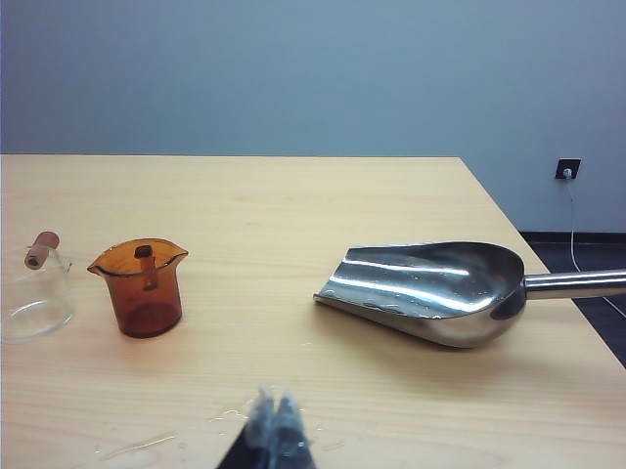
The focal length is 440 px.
How far back from the lens is the steel scoop near (x=429, y=287)?
A. 241 mm B. 378 mm
-> B
What distance is there between the surface at (x=608, y=383) and the steel scoop near (x=429, y=287)?
A. 246 mm B. 140 mm
-> B
So how far away from us is the surface at (x=487, y=212) in this picture?
A. 572 mm B. 2036 mm C. 303 mm D. 1079 mm
-> A
Report the depth value at the surface at (x=608, y=383).
A. 591 mm B. 167 mm C. 314 mm D. 89 mm
-> C
The surface at (x=150, y=26) and the surface at (x=528, y=420): which one is nearer to the camera?
A. the surface at (x=528, y=420) B. the surface at (x=150, y=26)
-> A
Please determine whether the surface at (x=549, y=252) is closer to the camera than the surface at (x=175, y=301).
A. No B. Yes
-> A
Tell me how far into the scene the surface at (x=105, y=336) sits, measured from the camera.
A. 358 mm B. 1088 mm C. 624 mm
-> A
